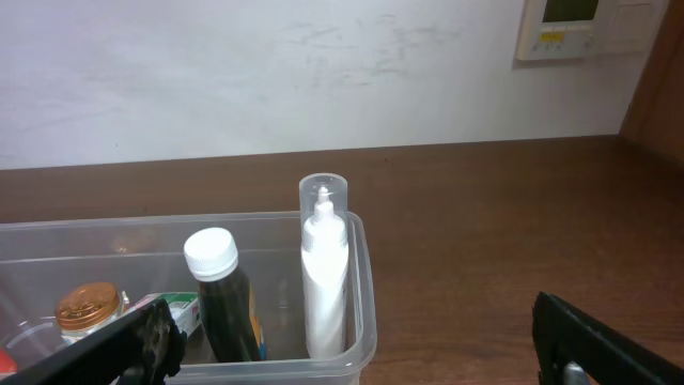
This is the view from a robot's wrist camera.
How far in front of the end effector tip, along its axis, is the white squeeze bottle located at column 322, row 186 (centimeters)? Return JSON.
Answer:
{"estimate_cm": 12}
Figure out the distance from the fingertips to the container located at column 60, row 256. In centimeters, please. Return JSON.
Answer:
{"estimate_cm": 29}
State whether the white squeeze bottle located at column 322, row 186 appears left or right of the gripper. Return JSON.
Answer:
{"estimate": "left"}
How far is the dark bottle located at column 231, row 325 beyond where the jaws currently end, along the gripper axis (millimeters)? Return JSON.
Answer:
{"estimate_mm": 85}
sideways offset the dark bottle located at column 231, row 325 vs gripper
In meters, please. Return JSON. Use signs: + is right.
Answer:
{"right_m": -0.07}
